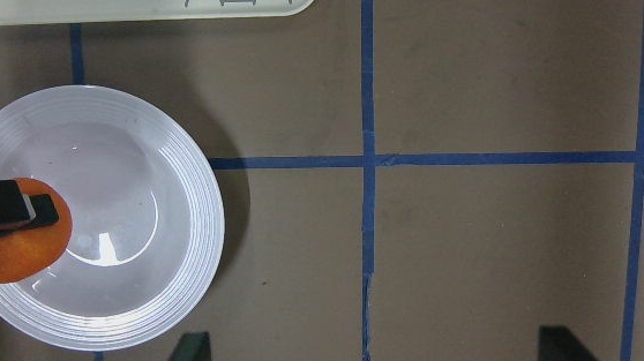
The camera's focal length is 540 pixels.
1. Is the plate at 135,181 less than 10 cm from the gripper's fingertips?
No.
